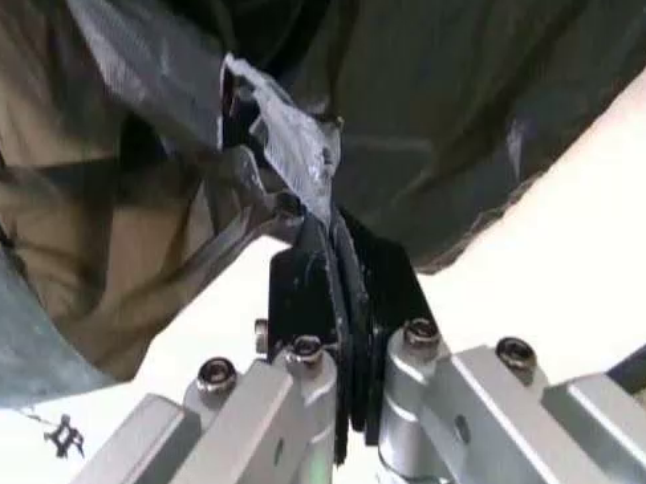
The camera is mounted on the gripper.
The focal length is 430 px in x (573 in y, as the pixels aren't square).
Distance of the spot at pixel <499, 272> relative to the spot at pixel <634, 208>? (in cm) Return JSON.
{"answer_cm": 10.9}
Distance of the spot at pixel <571, 306> relative to the spot at pixel <255, 458>? (in cm) Return JSON.
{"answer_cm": 46.2}
Distance of the spot at pixel <207, 306> relative to the spot at pixel <577, 306>? (in cm) Return JSON.
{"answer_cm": 37.3}
The spot at pixel <634, 208> — depth? (in cm) Return JSON.
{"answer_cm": 37.9}
I'd like the distance from the camera to the spot at pixel <255, 458>. (in cm) Return JSON.
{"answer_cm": 6.6}
From this vantage point, how far off is the spot at pixel <499, 272>? (in cm) Return JSON.
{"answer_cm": 42.0}
Tell me how far into the scene the spot at pixel <577, 306> sits, measured from the camera. (in cm) Return JSON.
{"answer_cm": 45.2}
